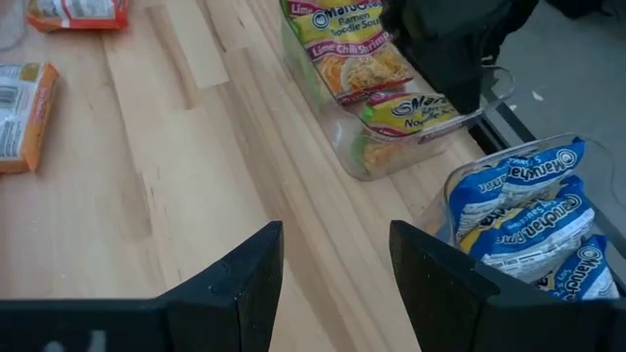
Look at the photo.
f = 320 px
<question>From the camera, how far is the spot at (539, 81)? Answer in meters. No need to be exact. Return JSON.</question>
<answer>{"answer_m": 1.60}</answer>
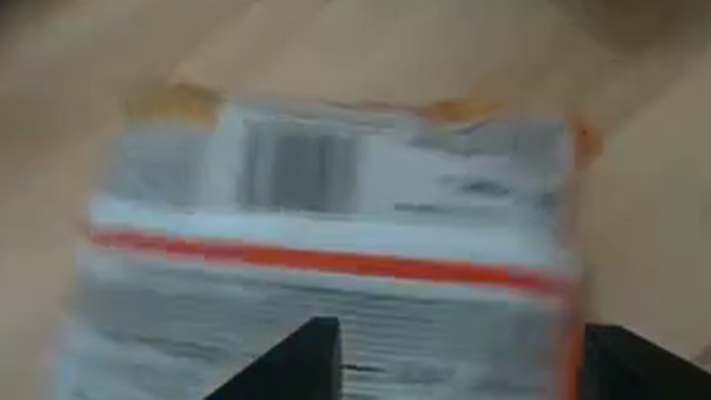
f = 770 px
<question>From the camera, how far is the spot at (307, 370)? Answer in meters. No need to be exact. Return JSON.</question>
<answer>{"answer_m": 0.09}</answer>
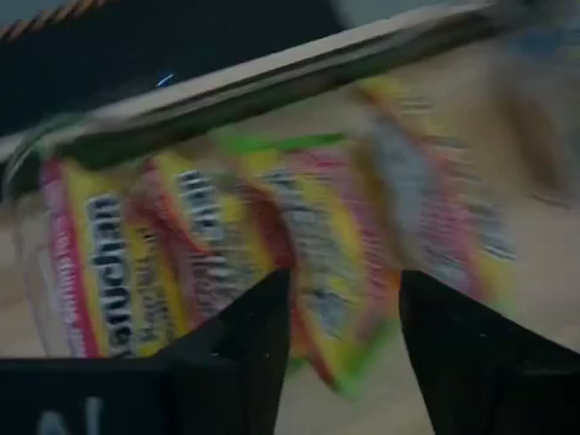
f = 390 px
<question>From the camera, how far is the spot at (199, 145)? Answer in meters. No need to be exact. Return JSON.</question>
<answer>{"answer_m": 0.26}</answer>
